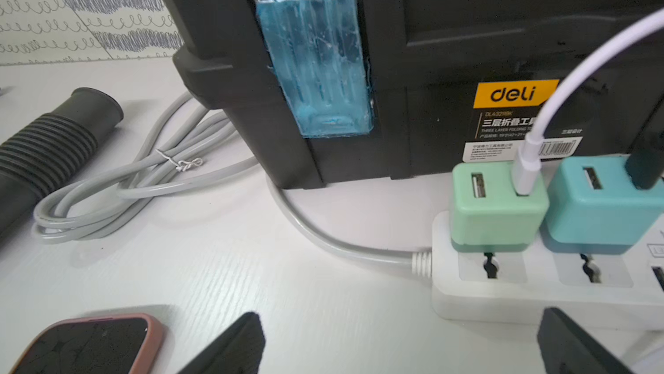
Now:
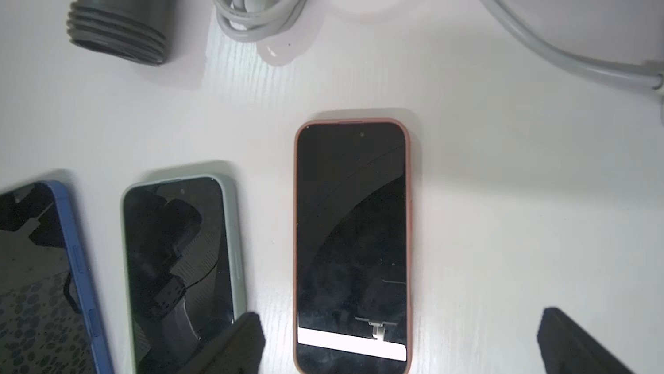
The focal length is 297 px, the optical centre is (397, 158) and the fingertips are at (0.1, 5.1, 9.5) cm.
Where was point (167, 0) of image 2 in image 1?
[15, 218]
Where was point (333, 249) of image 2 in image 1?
out of view
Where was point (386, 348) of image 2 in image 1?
out of view
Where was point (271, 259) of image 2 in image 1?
out of view
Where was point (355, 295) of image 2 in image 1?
out of view
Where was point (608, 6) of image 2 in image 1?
[382, 207]
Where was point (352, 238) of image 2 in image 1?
out of view
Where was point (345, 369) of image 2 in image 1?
out of view
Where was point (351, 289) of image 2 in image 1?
out of view
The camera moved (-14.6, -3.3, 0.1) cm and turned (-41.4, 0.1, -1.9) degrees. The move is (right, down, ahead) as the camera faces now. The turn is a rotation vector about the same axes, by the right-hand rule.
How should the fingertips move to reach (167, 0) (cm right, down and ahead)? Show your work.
Same point in image 1: (15, 218)
Lens distortion: small
Without the rotation = (15, 218) rotated by (41.4, -0.1, 1.9) degrees = (-42, -30)
Parallax in x = -42 - 167 = -209 px
Pixels from centre = -42 - 397 = -439 px
Depth = (focal length · move right - pixels from centre · move ahead) / parallax = (297 · (-14.6) - (-439) · 0.1) / (-209) = (-4336.2 - (-43.9)) / (-209) = -4292.3 / (-209) = 20.5 cm
Right of the camera ≈ -15.9 cm
Down from the camera ≈ -10.2 cm
From the fingertips = (right, down, depth) - fingertips = (-15.9, -10.2, 20.5) - (0.1, 5.1, 9.5) = (-16.0, -15.3, 11.0) cm
Would closing now pinch that exact spot? no
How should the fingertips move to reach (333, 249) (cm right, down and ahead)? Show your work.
Same point in image 1: out of view, so can't triangulate
Depth by eye ≈ 18.7 cm
Right of the camera ≈ -4.0 cm
Down from the camera ≈ 5.3 cm
From the fingertips = (right, down, depth) - fingertips = (-4.0, 5.3, 18.7) - (0.1, 5.1, 9.5) = (-4.1, 0.2, 9.2) cm
Would closing now pinch that exact spot? no
